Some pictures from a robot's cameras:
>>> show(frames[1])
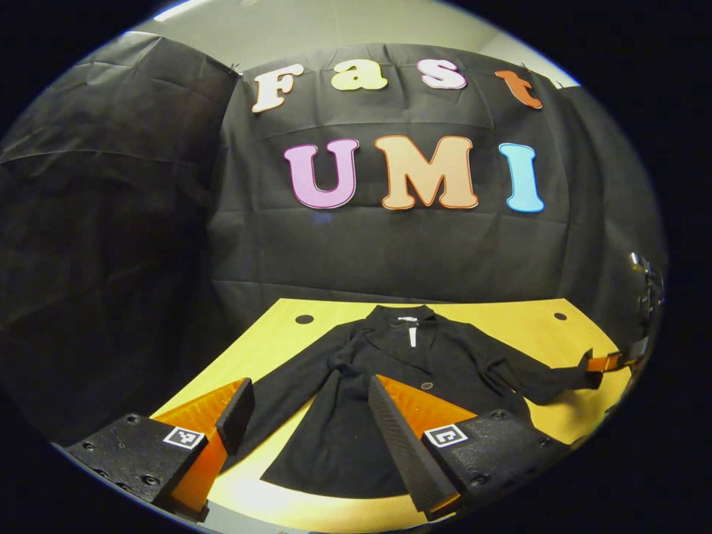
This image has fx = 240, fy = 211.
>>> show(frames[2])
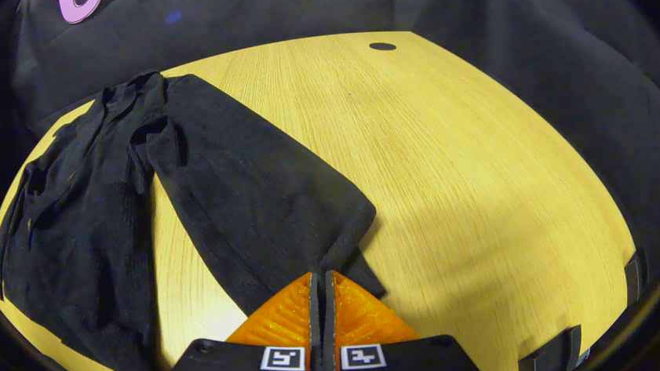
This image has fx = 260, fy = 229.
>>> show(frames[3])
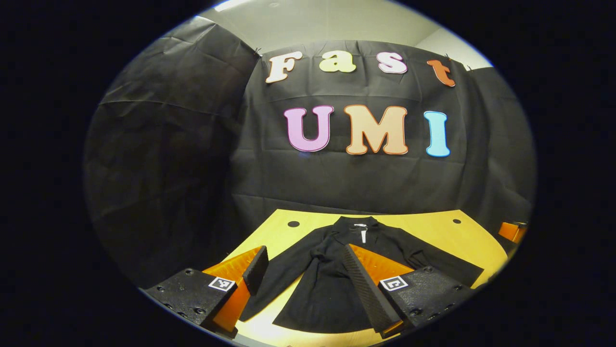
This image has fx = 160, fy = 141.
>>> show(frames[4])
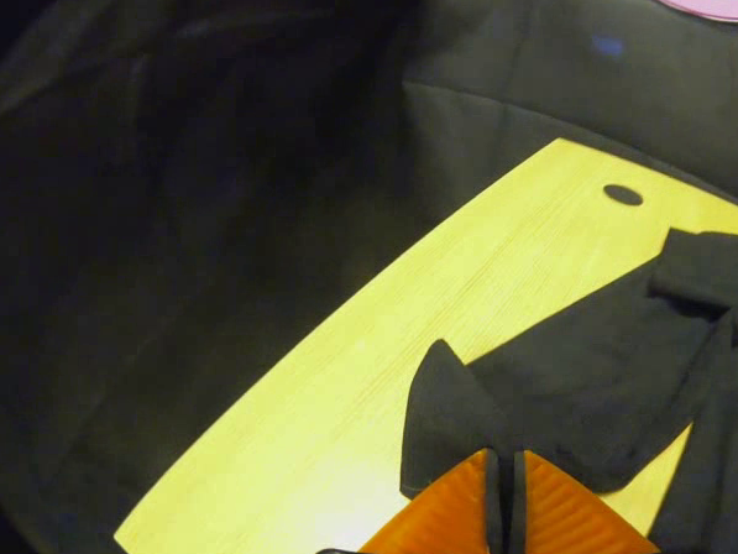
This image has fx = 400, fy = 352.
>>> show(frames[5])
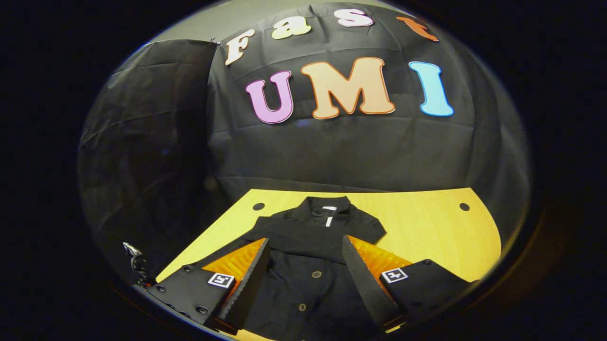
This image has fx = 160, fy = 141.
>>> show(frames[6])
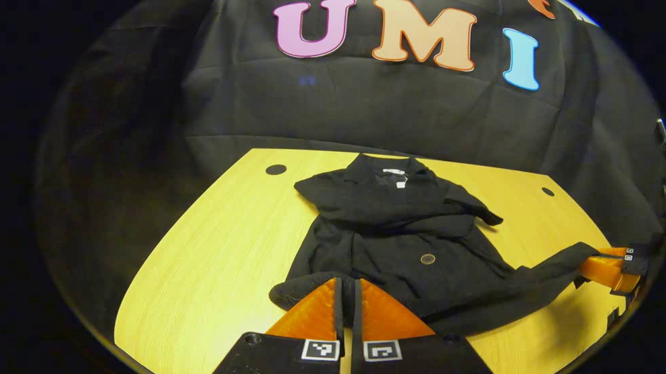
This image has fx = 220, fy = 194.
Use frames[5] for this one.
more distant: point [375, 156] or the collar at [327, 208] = Point [375, 156]
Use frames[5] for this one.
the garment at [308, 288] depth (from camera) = 0.24 m
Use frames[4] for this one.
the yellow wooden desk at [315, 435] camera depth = 0.20 m
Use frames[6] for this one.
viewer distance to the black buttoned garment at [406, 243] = 0.26 m
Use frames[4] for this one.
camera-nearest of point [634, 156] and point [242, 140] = Point [242, 140]
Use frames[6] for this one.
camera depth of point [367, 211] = 0.27 m
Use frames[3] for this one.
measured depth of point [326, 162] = 0.83 m
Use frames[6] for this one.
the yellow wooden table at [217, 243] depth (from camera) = 0.28 m
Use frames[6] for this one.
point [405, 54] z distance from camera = 0.52 m
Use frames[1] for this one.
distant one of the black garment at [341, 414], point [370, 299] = Point [370, 299]
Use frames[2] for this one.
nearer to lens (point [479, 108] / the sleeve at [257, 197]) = The sleeve at [257, 197]
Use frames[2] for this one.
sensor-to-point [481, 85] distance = 0.30 m
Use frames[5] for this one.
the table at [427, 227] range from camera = 0.32 m
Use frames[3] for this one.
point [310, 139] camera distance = 0.85 m
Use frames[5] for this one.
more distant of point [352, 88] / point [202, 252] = Point [352, 88]
